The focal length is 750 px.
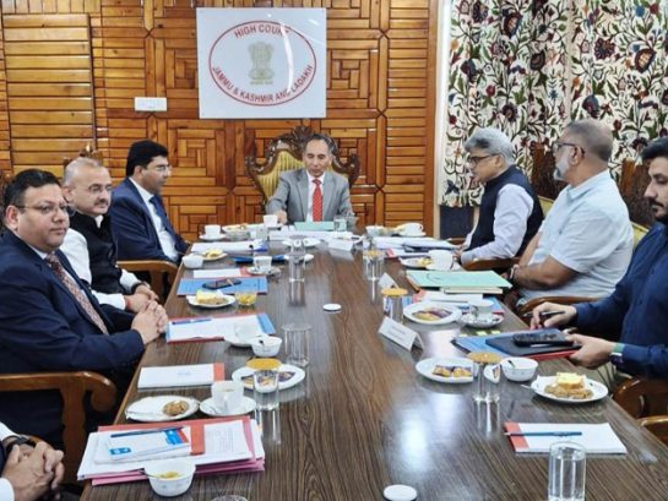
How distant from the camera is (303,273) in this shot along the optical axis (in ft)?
9.73

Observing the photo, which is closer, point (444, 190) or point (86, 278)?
point (86, 278)

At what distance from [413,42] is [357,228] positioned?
186cm

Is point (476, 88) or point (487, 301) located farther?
point (476, 88)

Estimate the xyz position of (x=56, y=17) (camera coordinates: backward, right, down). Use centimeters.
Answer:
(-532, -196, -165)

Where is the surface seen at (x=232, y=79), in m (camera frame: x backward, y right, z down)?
(-5.41, -0.73, -1.23)

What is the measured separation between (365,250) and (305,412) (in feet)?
5.32

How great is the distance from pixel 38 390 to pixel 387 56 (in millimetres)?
4036

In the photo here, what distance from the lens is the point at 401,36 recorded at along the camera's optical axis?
5.45 meters

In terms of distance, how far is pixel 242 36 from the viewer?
535 cm

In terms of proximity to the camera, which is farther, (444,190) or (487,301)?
(444,190)

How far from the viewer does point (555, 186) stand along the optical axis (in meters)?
4.51

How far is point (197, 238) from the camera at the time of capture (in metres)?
5.63

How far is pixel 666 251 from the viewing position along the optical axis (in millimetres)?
2233

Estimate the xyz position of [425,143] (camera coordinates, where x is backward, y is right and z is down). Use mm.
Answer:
(-5621, 688, -799)

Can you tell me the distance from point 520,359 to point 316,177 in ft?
9.78

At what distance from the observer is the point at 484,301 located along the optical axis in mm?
2363

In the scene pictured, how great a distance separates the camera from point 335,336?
2096mm

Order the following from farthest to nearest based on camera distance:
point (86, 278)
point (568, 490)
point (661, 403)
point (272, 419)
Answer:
1. point (86, 278)
2. point (661, 403)
3. point (272, 419)
4. point (568, 490)

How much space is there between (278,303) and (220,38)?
3.37 metres

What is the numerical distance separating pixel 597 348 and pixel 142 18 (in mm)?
4349

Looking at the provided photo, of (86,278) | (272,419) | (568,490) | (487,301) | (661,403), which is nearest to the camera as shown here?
(568,490)

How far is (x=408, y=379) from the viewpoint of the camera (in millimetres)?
1743
